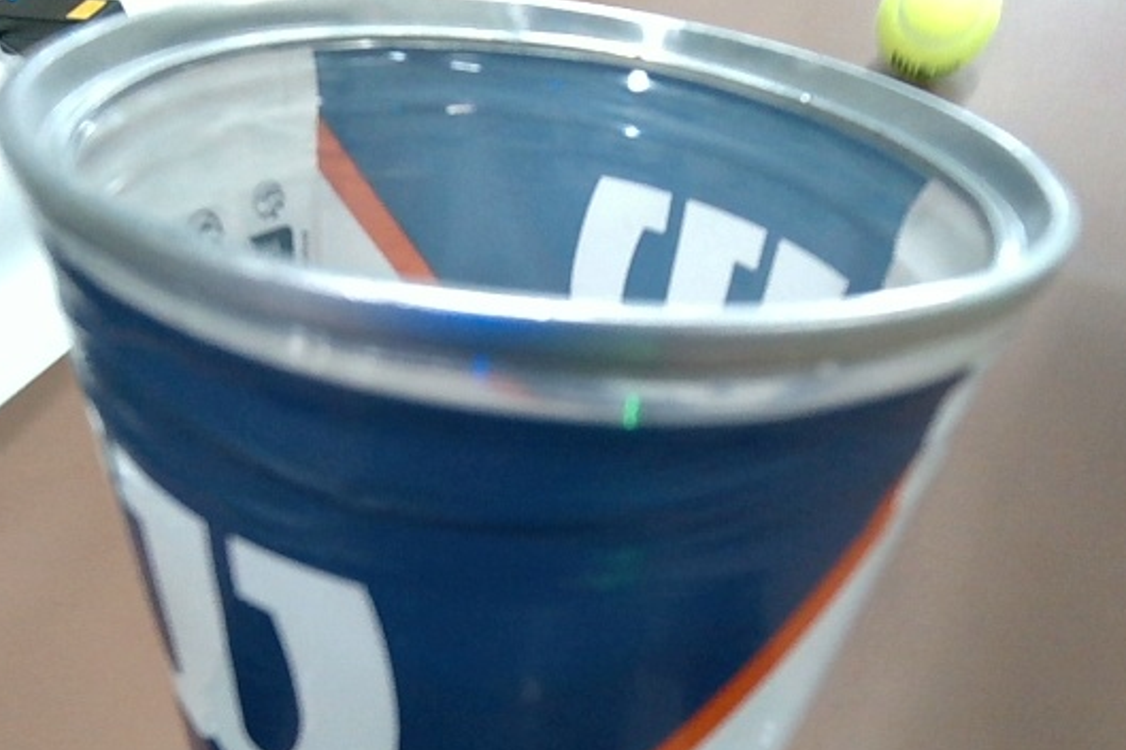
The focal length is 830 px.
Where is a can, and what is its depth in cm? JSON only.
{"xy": [514, 510], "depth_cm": 7.5}
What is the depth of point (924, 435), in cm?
11.3
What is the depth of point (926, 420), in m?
0.11
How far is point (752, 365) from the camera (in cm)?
7.4
